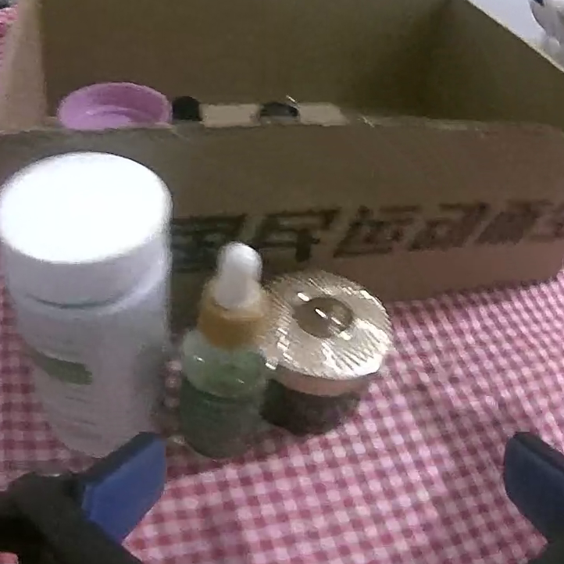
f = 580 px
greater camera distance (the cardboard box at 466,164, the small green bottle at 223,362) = the cardboard box
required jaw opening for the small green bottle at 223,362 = 2.9 centimeters
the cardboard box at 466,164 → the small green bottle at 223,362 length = 14.0 centimeters
